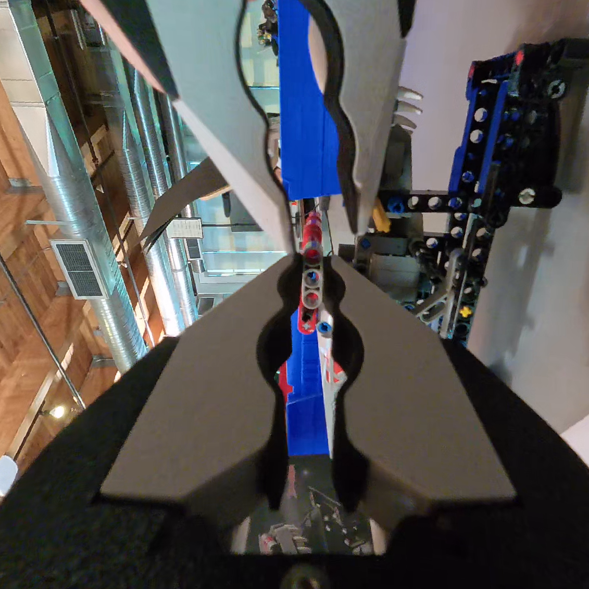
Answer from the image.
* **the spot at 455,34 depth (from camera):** 23.5 centimetres
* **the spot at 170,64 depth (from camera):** 11.8 centimetres
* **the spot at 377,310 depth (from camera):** 10.5 centimetres
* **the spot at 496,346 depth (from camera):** 19.2 centimetres
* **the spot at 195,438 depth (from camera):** 7.3 centimetres
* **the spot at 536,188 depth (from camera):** 13.9 centimetres
